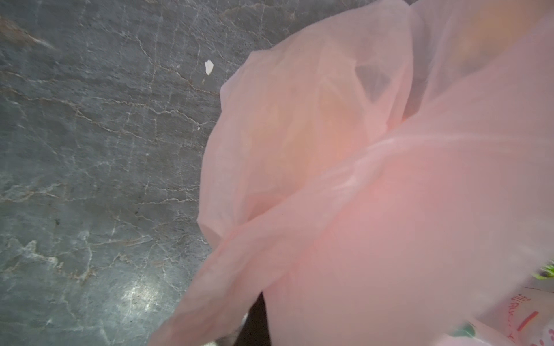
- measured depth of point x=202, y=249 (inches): 5
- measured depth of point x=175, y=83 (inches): 5
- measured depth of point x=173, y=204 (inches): 5
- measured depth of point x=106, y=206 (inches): 5
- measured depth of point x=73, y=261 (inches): 5
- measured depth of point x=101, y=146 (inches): 5
